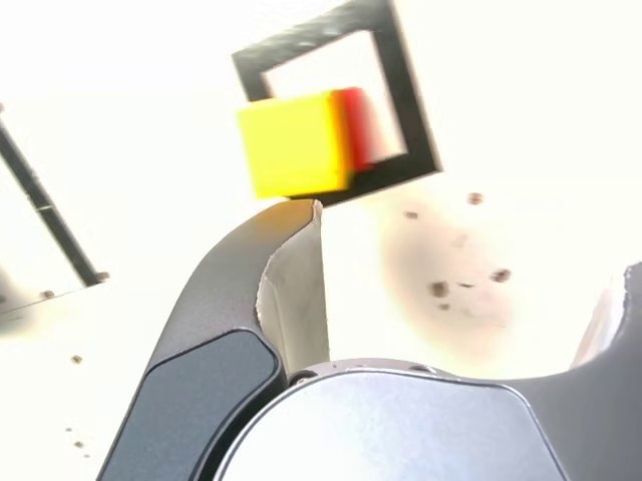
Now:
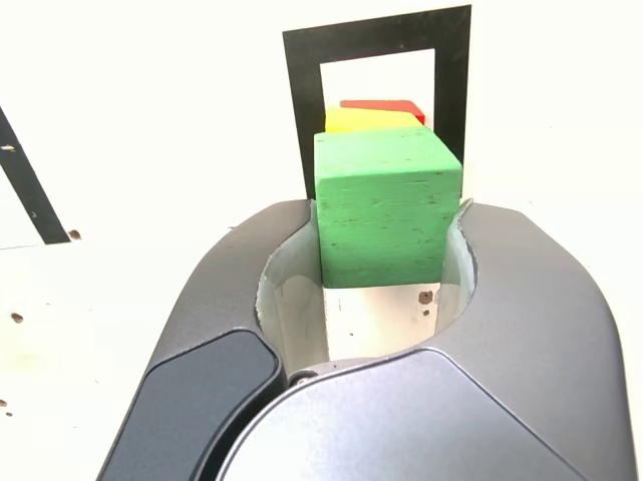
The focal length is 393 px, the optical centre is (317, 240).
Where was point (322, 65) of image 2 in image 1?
[266, 73]
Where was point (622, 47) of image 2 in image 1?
out of view
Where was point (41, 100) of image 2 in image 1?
[62, 162]
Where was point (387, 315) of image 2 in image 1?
[402, 314]
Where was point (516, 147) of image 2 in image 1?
[483, 104]
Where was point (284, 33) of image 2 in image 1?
[233, 55]
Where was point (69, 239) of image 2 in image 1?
[101, 280]
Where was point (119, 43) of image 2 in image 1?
[107, 100]
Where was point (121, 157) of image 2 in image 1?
[127, 197]
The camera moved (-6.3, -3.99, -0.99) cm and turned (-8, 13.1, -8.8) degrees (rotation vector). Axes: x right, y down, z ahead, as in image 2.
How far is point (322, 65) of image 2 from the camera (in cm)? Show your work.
In image 1: (266, 73)
Lens distortion: small
Corrected for the turn = (266, 73) rotated by (8, -13.1, 8.8) degrees = (198, -22)
Parallax in x = 198 - 322 = -124 px
Pixels from centre = 198 - 317 = -119 px
Depth = (focal length × move right - pixels from centre × move ahead) / parallax = (393 × (-6.3) - (-119) × (-0.99)) / (-124) = (-2475.9 - 117.81) / (-124) = -2593.71 / (-124) = 20.9 cm
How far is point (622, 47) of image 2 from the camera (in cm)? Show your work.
In image 1: out of view, so can't triangulate
Depth by eye ≈ 20.4 cm
